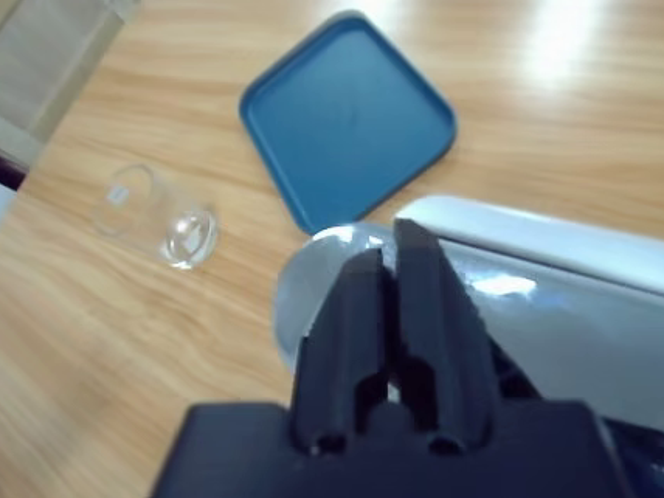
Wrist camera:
Judging from the image, how far is the spot at pixel (244, 331) from the spot at pixel (371, 103)? (in millimeters)
Answer: About 247 mm
Distance from camera to the spot at pixel (371, 103): does it exceed 300 mm?
Answer: Yes
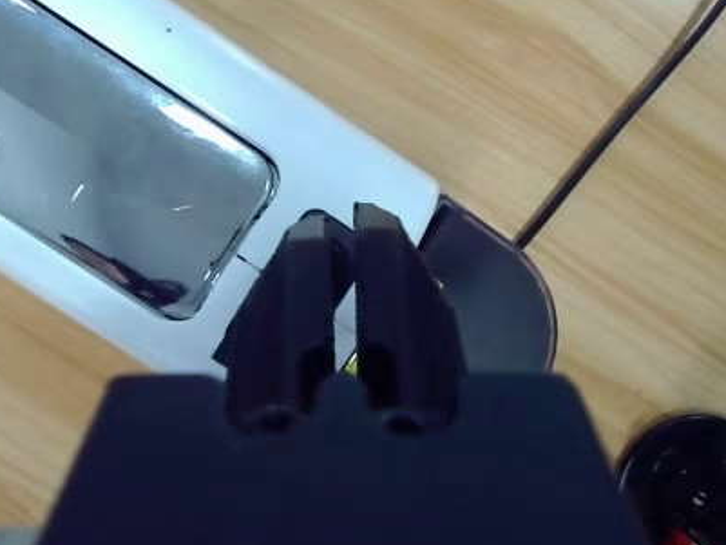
Judging from the image, how far is the spot at pixel (64, 33) from the spot at pixel (607, 129)? (in millimeters)
Answer: About 333 mm
Distance from camera to the spot at pixel (569, 346): does it exceed 200 mm?
Answer: Yes
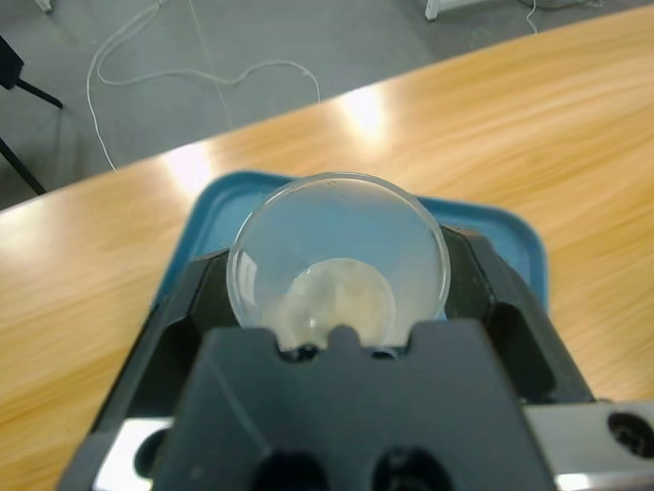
Judging from the image, how far is the spot at pixel (184, 221) from the spot at pixel (9, 174)? (in millimeters)
Answer: About 1616 mm
Distance from camera to the spot at pixel (548, 58): does it exceed 600 mm?
Answer: No
